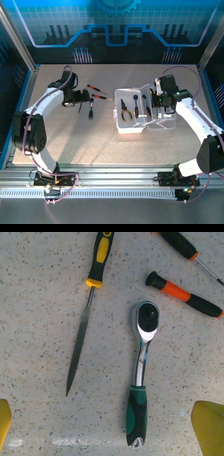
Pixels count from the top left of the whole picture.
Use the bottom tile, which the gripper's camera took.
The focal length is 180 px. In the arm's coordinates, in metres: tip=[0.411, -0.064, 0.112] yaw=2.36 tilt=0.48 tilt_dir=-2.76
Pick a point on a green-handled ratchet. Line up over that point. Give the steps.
Green-handled ratchet: at (140, 386)
Spot straight below the gripper: (81, 373)
Error right in the picture ~ 0.060 m
Error up in the picture ~ -0.014 m
Picture right, in the arm's axes = (cos(yaw), sin(yaw)) = (cos(2.36), sin(2.36)) = (-0.710, 0.704)
Picture up, in the arm's axes = (-sin(yaw), cos(yaw)) = (-0.704, -0.710)
Move = error right * picture right + error up * picture up = 0.060 * (-0.710, 0.704) + (-0.014) * (-0.704, -0.710) = (-0.033, 0.052) m
Goal = tip + move = (0.411, -0.064) + (-0.033, 0.052) = (0.378, -0.012) m
Distance to move = sqrt((-0.033)**2 + 0.052**2) = 0.062 m
Already lined up (within 0.02 m)? 0.062 >= 0.02, so no
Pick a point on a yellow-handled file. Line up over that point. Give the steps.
Yellow-handled file: at (81, 339)
Spot straight below the gripper: (81, 373)
Error right in the picture ~ -0.001 m
Error up in the picture ~ 0.036 m
Picture right, in the arm's axes = (cos(yaw), sin(yaw)) = (cos(2.36), sin(2.36)) = (-0.710, 0.704)
Picture up, in the arm's axes = (-sin(yaw), cos(yaw)) = (-0.704, -0.710)
Move = error right * picture right + error up * picture up = -0.001 * (-0.710, 0.704) + 0.036 * (-0.704, -0.710) = (-0.025, -0.026) m
Goal = tip + move = (0.411, -0.064) + (-0.025, -0.026) = (0.386, -0.090) m
Distance to move = sqrt((-0.025)**2 + (-0.026)**2) = 0.036 m
Already lined up (within 0.02 m)? 0.036 >= 0.02, so no
